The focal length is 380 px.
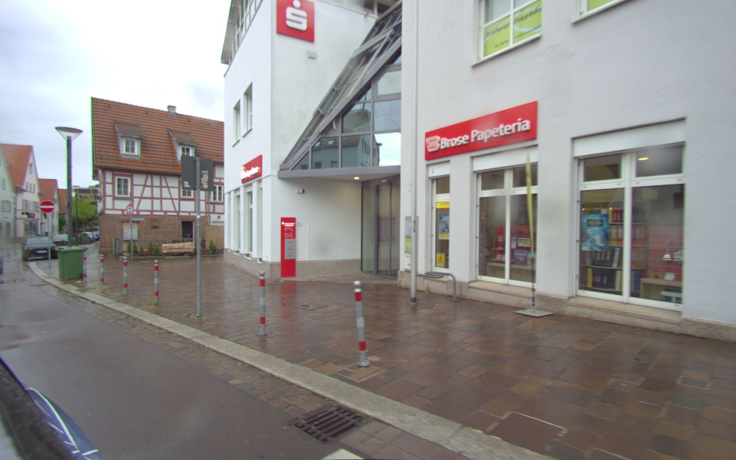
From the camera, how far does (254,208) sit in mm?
14588

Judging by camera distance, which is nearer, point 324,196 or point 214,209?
point 324,196

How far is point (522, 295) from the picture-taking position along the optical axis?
280 inches

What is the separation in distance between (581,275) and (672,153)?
12.4ft

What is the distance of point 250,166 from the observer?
44.5 feet

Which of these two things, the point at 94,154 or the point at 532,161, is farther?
the point at 94,154

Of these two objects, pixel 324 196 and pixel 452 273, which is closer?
pixel 452 273

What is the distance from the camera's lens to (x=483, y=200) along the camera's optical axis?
8257mm

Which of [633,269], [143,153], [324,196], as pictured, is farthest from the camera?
[143,153]

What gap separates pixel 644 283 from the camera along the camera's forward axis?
20.3ft

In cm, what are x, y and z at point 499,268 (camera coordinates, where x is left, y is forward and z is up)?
(-307, 856, -87)

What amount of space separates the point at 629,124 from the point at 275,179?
28.9ft

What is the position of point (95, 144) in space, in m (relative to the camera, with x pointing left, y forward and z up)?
(17.06, 24.49, 5.25)

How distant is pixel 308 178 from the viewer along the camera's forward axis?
12.1m

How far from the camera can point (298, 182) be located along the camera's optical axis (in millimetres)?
11887

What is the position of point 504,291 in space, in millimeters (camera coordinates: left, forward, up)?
(-2769, 7437, -1194)

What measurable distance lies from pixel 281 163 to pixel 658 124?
9080 millimetres

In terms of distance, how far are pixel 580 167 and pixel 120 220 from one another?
26465 millimetres

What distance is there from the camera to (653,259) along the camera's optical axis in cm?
601

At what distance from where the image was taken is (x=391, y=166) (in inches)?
406

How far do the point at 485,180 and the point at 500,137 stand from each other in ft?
3.38

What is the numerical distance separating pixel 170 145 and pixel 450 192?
24.5 m

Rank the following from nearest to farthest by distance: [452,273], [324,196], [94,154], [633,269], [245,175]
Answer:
[633,269] < [452,273] < [324,196] < [245,175] < [94,154]
